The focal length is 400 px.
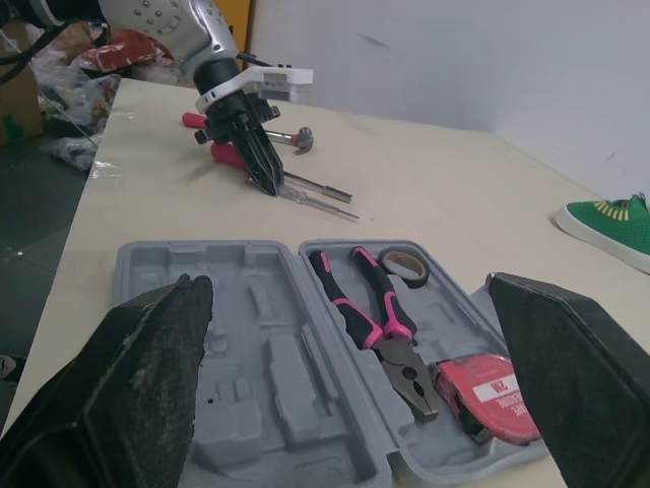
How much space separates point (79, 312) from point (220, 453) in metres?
0.13

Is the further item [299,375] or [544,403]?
[299,375]

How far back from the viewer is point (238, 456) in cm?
17.8

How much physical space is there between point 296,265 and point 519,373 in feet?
0.71

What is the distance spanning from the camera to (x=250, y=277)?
0.941ft

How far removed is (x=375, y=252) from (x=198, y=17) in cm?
26.3

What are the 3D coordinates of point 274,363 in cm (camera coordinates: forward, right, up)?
(21.9, -2.9, -6.6)

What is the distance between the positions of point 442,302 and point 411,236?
0.12 m

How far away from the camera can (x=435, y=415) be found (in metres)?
0.22

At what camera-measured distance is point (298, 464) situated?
0.18 meters

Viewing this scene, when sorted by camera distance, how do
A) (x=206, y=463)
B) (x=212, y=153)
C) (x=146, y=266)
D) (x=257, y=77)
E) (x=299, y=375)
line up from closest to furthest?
(x=206, y=463) < (x=299, y=375) < (x=146, y=266) < (x=257, y=77) < (x=212, y=153)

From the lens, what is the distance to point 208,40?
1.208ft

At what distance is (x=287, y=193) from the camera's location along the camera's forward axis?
1.382 ft

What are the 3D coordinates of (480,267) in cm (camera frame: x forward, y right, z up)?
(39.5, 15.3, -2.5)

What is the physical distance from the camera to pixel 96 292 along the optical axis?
254 millimetres

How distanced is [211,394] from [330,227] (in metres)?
0.22

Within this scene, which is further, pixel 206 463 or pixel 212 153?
pixel 212 153

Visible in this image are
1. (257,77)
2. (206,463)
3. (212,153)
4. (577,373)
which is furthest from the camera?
(212,153)

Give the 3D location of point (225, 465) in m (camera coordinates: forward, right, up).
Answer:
(0.175, -0.045, -0.098)

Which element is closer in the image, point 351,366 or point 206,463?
point 206,463

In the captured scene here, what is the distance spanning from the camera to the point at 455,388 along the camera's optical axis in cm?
23.0

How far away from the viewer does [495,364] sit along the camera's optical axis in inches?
9.77

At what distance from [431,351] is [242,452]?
0.14 m
